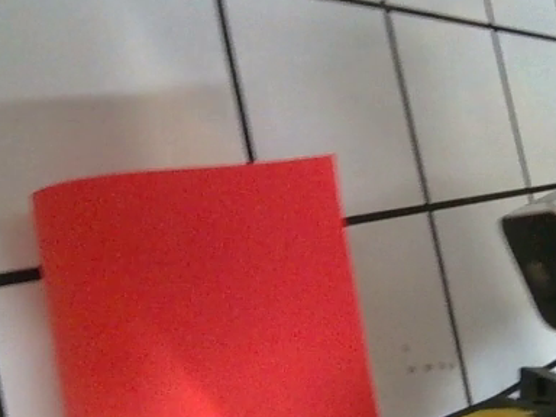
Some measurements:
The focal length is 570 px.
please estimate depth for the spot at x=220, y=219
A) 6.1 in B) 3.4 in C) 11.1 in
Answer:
A
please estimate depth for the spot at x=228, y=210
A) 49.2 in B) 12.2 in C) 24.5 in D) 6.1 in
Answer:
D
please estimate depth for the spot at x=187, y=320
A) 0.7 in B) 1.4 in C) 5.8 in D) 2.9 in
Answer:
C
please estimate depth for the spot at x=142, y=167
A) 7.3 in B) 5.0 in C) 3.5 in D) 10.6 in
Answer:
A
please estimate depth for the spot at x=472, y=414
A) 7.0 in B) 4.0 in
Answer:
A
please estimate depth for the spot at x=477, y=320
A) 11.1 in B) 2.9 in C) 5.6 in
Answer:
A
